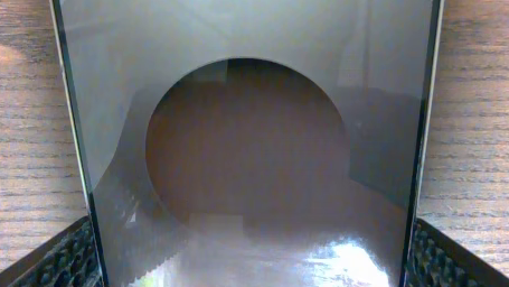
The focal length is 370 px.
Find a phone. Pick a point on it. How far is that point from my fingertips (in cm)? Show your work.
Where the fingertips would meet: at (259, 239), depth ~ 9.5 cm
Phone: at (246, 18), depth ~ 7.4 cm
Forward = object depth - fingertip depth = 7.4 - 9.5 = -2.1 cm
Right of the fingertips ~ -0.2 cm
Down from the fingertips ~ -5.2 cm
Distance = sqrt(forward**2 + right**2 + down**2) = sqrt((-2.1)**2 + (-0.2)**2 + (-5.2)**2) = 5.6 cm
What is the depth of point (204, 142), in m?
0.08
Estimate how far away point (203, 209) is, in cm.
8.9
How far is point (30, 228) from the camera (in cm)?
9.7
